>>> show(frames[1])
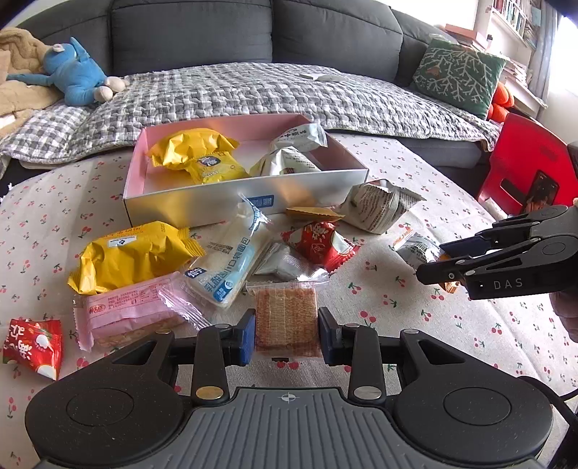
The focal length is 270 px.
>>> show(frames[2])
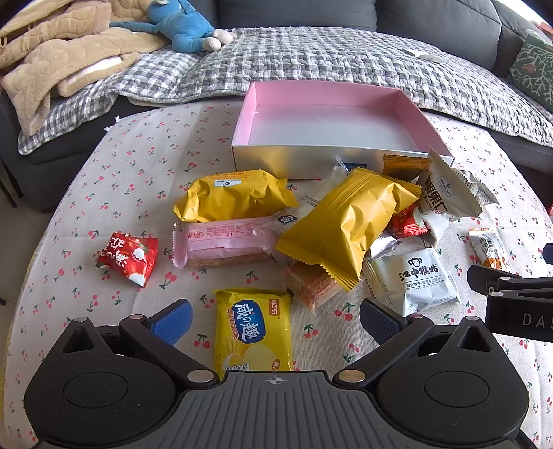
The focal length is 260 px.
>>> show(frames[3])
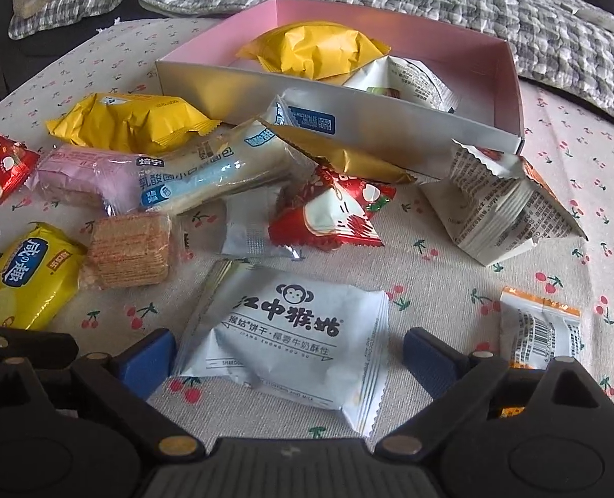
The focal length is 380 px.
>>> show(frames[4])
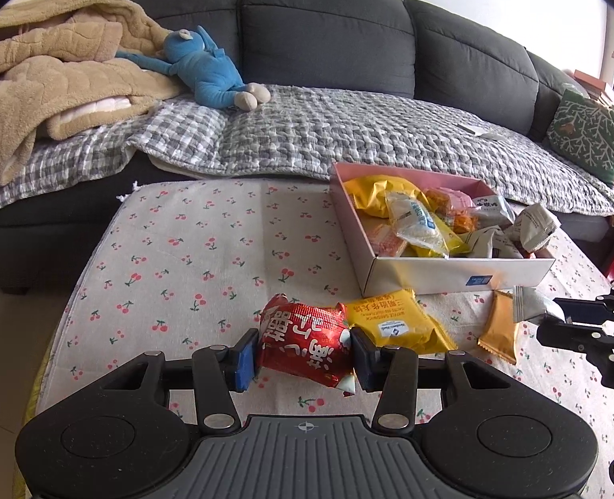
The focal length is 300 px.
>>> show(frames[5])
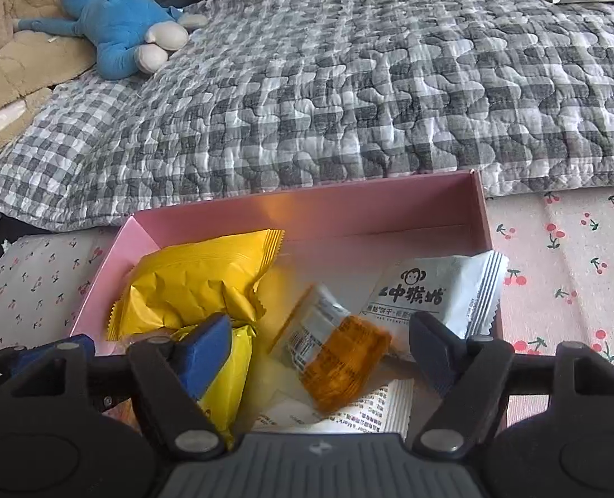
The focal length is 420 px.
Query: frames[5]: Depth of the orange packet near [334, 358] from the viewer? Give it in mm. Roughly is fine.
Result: 193 mm
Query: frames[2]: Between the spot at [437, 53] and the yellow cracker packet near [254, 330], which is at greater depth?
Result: the spot at [437, 53]
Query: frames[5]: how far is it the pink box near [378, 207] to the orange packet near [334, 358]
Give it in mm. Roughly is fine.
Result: 102 mm
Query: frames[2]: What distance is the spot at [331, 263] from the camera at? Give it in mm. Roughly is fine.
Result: 171 mm
